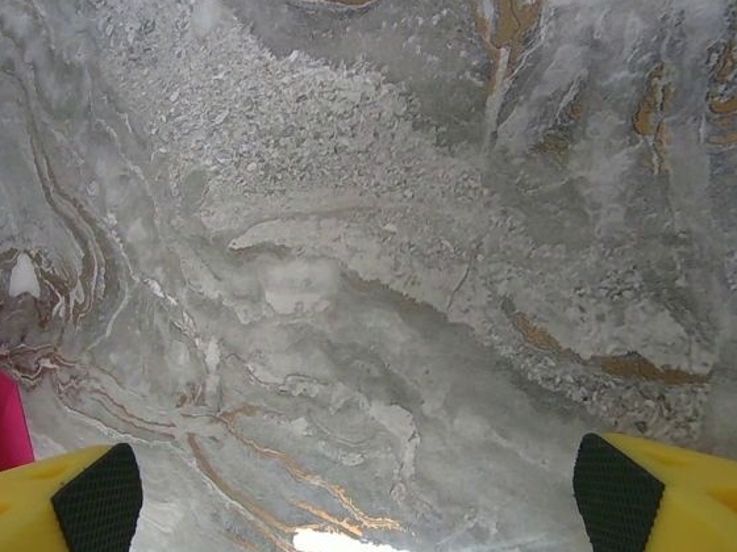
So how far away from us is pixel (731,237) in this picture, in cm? About 9.7 cm.
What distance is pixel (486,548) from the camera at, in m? Around 0.115 m.
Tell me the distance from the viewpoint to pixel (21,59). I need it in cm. I'd say 20.5 cm.
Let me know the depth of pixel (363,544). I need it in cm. It's about 12.9 cm away.
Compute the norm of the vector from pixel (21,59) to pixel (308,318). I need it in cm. My estimate is 17.6 cm.
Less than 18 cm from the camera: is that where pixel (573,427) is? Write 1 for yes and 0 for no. 1
